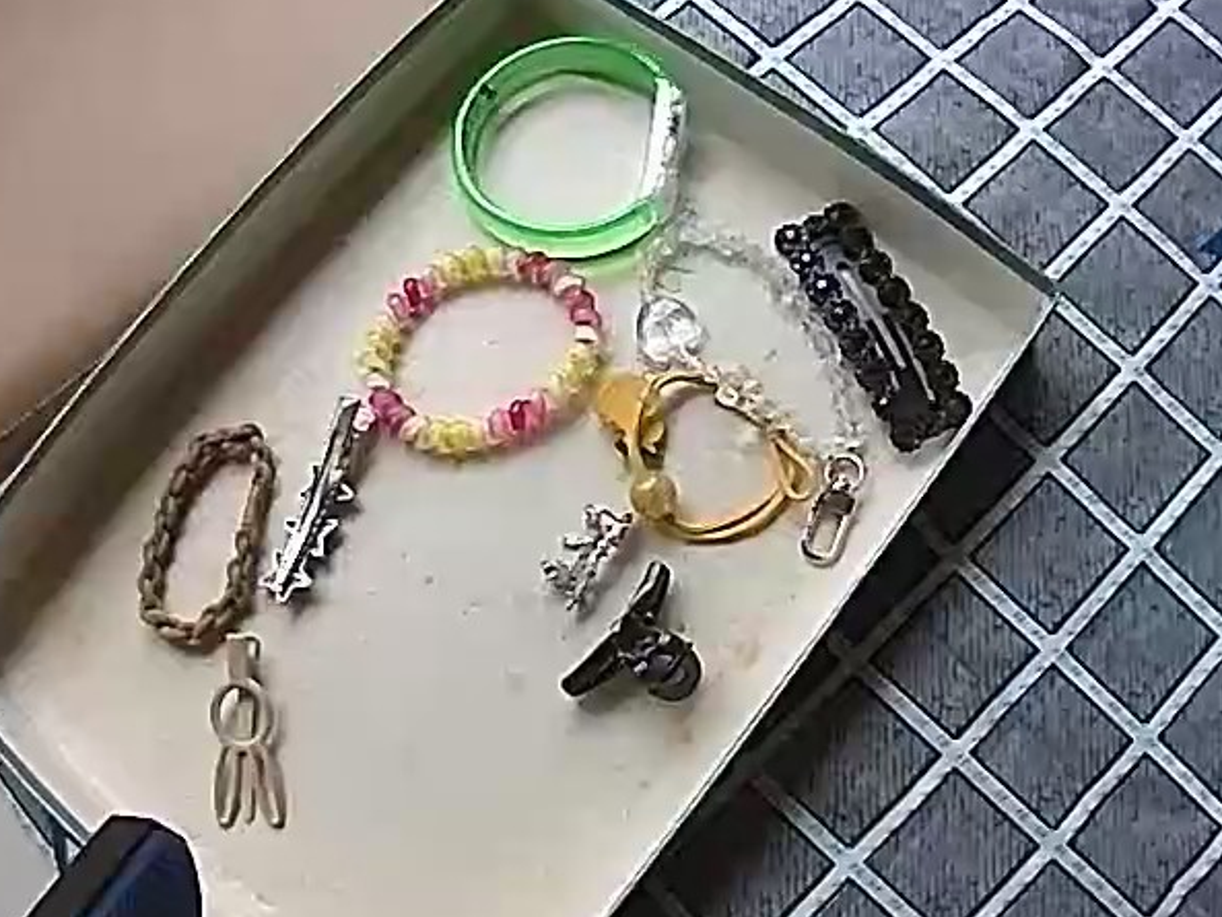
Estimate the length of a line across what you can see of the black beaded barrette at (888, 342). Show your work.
Actual span ≈ 8.0 cm
Edges: (812, 217), (943, 434)
Span in pixels = √((943 - 812)² + (434 - 217)²) = 253 px
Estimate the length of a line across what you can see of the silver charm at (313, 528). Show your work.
Actual span ≈ 6.1 cm
Edges: (281, 602), (366, 412)
Span in pixels = √((366 - 281)² + (602 - 412)²) = 208 px
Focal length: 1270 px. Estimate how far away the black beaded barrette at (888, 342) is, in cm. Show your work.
Depth = focal length · actual span / span in pixels = 1270 · 8.0 / 253 = 40.2 cm
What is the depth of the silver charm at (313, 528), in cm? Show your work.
Depth = focal length · actual span / span in pixels = 1270 · 6.1 / 208 = 37.2 cm
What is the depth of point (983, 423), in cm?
38.4
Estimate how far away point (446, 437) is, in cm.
36.4
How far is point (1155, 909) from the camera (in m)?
0.34
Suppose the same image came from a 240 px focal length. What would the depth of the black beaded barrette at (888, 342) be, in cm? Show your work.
Depth = focal length · actual span / span in pixels = 240 · 8.0 / 253 = 7.6 cm
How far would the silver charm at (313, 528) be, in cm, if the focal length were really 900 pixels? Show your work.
Depth = focal length · actual span / span in pixels = 900 · 6.1 / 208 = 26.4 cm
